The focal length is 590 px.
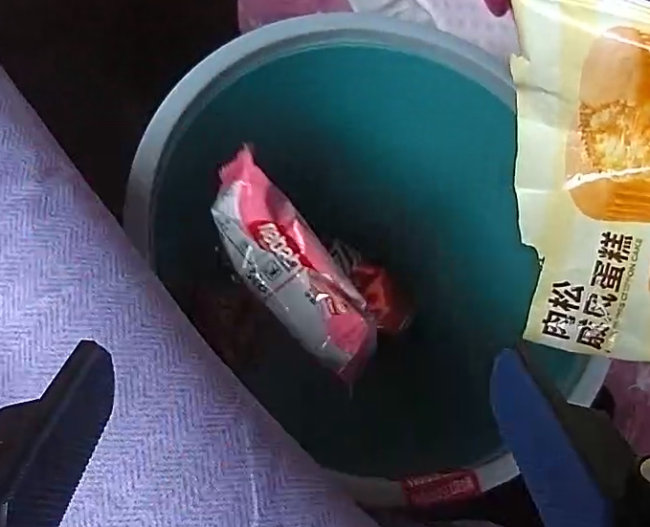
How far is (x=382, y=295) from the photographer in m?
0.463

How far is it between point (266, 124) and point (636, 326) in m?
0.221

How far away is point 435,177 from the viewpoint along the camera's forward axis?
1.230 feet

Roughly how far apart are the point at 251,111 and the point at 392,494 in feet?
0.649

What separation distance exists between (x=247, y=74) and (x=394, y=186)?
0.161 metres

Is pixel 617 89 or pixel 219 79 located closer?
pixel 617 89

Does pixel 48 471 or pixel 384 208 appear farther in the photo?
pixel 384 208

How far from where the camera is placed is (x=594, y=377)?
0.242m

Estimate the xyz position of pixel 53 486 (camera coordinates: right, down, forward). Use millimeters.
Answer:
(-42, 36, 81)

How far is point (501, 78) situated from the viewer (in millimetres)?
292

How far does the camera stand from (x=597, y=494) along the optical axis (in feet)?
0.233

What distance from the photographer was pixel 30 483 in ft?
0.244

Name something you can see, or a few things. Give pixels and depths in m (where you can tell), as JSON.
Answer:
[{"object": "teal bin", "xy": [163, 144], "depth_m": 0.236}, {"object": "pink Nabati wafer wrapper", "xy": [289, 275]}]

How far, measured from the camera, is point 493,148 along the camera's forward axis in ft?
1.062

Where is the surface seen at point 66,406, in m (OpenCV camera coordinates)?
(-0.042, 0.024, 0.088)

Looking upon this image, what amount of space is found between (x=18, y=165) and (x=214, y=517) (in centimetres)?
12.2

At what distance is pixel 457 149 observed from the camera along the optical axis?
0.343 metres

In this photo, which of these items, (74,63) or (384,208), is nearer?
(384,208)
